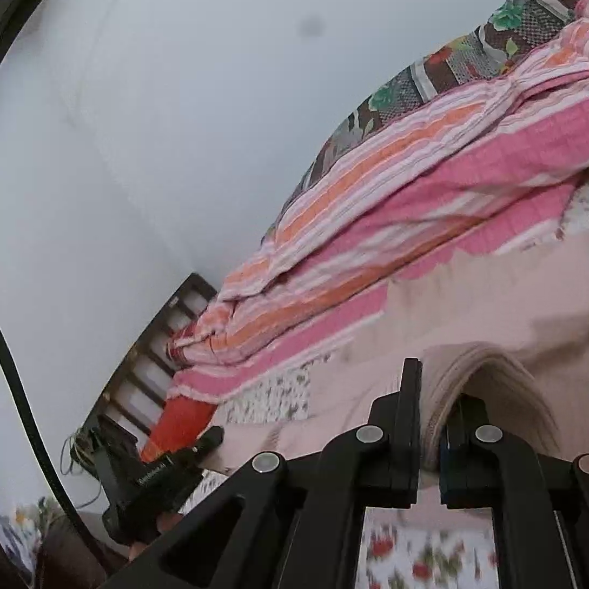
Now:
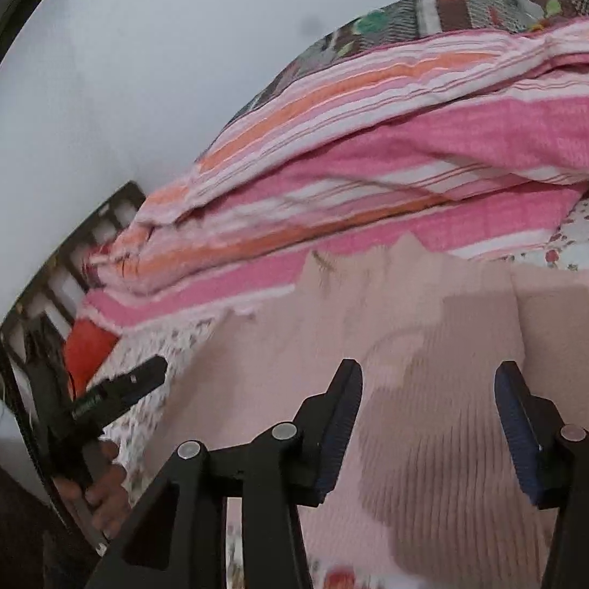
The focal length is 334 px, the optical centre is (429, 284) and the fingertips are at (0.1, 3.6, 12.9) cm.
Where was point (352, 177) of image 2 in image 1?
[408, 220]
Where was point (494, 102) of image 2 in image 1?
[490, 140]
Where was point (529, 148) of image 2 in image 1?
[522, 165]
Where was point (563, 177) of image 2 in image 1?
[553, 178]
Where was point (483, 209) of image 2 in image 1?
[507, 217]
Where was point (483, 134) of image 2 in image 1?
[489, 165]
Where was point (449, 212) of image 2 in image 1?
[484, 227]
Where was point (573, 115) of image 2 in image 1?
[545, 131]
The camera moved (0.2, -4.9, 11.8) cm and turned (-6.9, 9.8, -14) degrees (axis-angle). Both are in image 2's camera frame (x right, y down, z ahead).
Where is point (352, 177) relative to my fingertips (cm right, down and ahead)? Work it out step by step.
Match in image 1: (408, 220)
Lens distortion: too large to triangulate
Depth ≈ 33.8 cm
Right of the camera ≈ -8.1 cm
Down from the camera ≈ -11.4 cm
Offset = (right, down, depth) - fingertips = (-8.1, -11.4, 33.8) - (0.1, 3.6, 12.9) = (-8.2, -15.0, 20.9) cm
If I closed now, would that point be between the fingertips? no
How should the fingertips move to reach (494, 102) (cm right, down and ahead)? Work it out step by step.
Match in image 1: (490, 140)
Lens distortion: too large to triangulate
Depth ≈ 26.8 cm
Right of the camera ≈ 6.0 cm
Down from the camera ≈ -16.6 cm
Offset = (right, down, depth) - fingertips = (6.0, -16.6, 26.8) - (0.1, 3.6, 12.9) = (5.9, -20.2, 13.9) cm
If I closed now, would that point be between the fingertips? no
